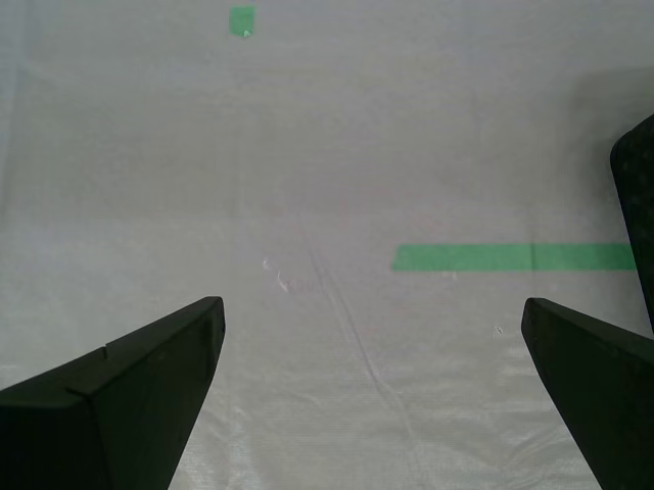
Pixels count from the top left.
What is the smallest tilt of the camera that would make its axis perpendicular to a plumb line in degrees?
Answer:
80 deg
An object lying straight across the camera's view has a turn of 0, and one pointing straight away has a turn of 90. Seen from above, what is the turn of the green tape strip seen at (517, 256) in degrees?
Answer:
0 deg
